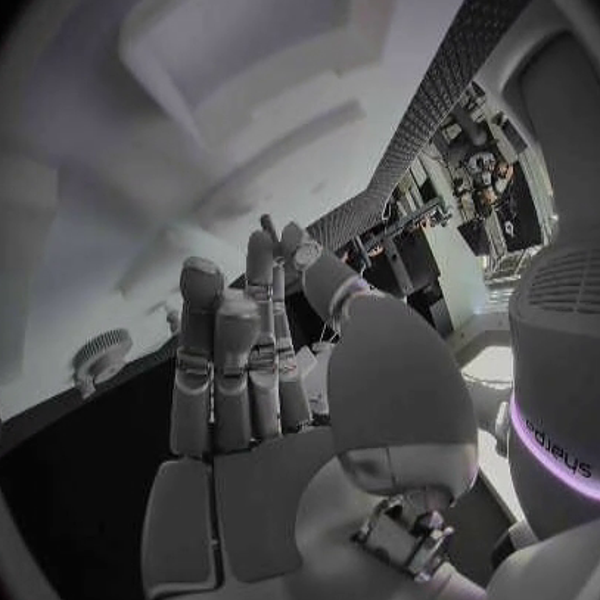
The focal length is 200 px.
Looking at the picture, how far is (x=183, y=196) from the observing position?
0.084 meters

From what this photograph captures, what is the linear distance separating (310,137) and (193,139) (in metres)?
0.064

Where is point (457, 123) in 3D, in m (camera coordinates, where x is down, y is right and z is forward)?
(-1.572, 1.644, 1.401)

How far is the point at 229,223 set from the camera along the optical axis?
0.424 ft

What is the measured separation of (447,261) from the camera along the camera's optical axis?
9.923 ft

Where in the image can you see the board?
[70,255]

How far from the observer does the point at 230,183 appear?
3.85 inches

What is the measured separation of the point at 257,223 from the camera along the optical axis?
155 millimetres

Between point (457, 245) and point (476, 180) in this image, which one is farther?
point (457, 245)

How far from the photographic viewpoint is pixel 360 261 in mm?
1216

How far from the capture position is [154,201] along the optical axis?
72mm

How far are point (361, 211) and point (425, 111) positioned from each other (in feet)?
0.788

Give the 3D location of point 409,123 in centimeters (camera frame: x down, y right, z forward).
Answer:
(-13.3, 9.7, 13.9)

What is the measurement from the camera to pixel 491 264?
8.417 feet

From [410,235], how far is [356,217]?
1.080 metres

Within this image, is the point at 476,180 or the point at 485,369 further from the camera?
the point at 485,369

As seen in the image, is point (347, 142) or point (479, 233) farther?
point (479, 233)

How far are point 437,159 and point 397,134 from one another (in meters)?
2.902
